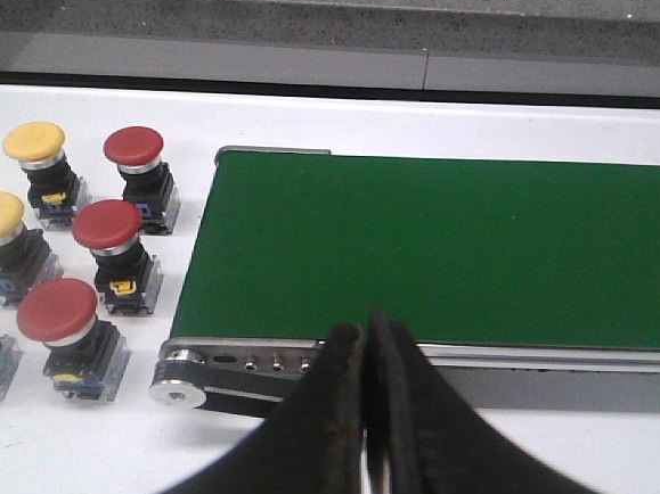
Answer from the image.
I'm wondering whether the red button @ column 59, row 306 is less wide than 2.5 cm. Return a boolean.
False
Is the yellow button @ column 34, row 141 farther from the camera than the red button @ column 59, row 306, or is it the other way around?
yellow button
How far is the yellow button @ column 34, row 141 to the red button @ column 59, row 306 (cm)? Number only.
14.4
